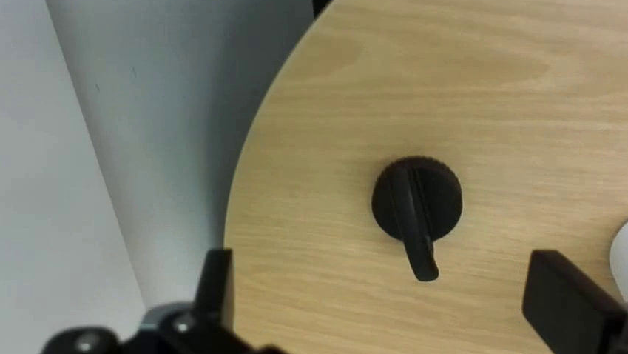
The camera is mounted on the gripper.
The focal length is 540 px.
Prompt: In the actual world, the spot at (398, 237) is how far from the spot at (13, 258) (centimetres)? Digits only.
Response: 29.2

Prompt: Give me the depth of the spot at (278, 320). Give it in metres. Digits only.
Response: 0.527

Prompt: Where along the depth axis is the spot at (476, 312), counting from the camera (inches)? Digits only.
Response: 18.8

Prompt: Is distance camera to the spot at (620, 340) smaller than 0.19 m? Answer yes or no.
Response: yes

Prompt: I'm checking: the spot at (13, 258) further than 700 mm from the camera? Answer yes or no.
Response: no

